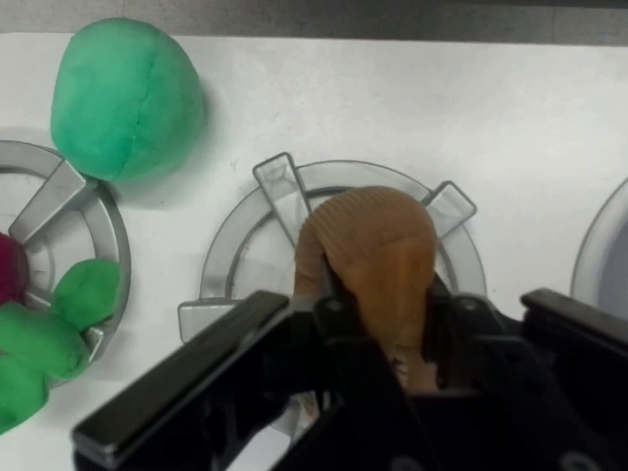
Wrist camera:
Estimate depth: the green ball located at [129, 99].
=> The green ball located at [129, 99] has a depth from the camera of 18.9 cm.
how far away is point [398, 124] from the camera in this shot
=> Point [398, 124] has a depth from the camera of 23.6 cm.
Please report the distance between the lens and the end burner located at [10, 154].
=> The distance between the lens and the end burner located at [10, 154] is 24.9 cm.
